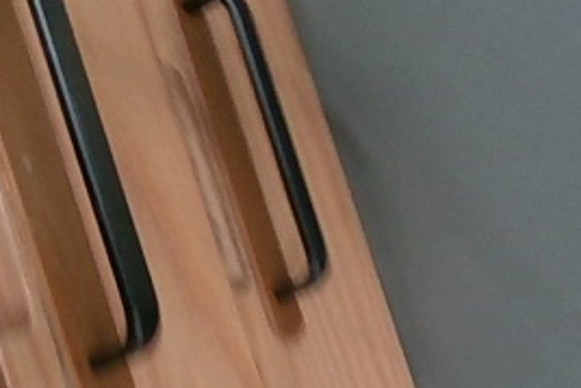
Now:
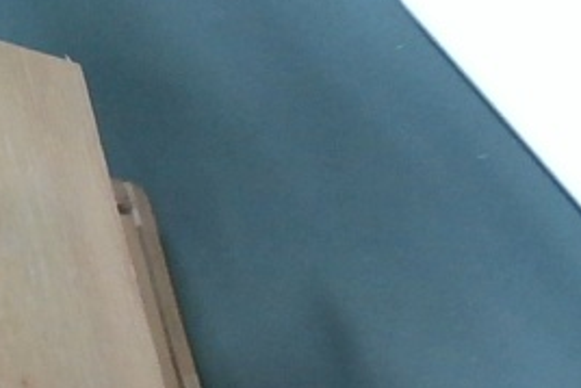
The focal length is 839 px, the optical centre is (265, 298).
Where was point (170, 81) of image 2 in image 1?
out of view
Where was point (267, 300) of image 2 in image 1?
[377, 13]
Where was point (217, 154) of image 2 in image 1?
out of view
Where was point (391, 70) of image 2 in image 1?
out of view
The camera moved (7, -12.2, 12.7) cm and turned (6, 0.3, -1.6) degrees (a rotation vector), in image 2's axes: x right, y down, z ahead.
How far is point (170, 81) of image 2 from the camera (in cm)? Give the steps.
In image 1: out of view, so can't triangulate
Depth ≈ 43.0 cm
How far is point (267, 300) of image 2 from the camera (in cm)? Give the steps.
In image 1: (377, 13)
Lens distortion: small
Corrected for the turn = (377, 13) rotated by (-6, -0.3, 1.6) degrees = (376, 111)
Shift in y = 111 - 300 = -189 px
Pixels from centre = 111 - 298 = -187 px
Depth = (focal length * move down - pixels from centre * move ahead) / shift = (839 * (-12.2) - (-187) * 12.7) / (-189) = (-10235.8 - (-2374.9)) / (-189) = -7860.9 / (-189) = 41.6 cm
